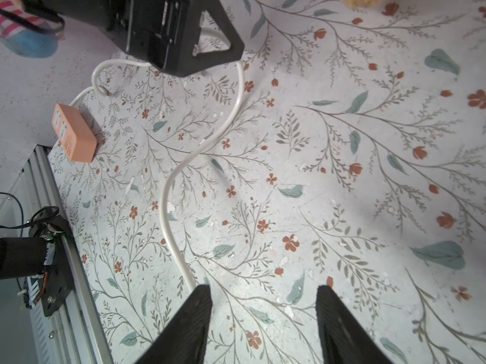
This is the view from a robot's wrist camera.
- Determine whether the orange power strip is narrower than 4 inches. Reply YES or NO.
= YES
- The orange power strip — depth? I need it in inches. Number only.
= 15.4
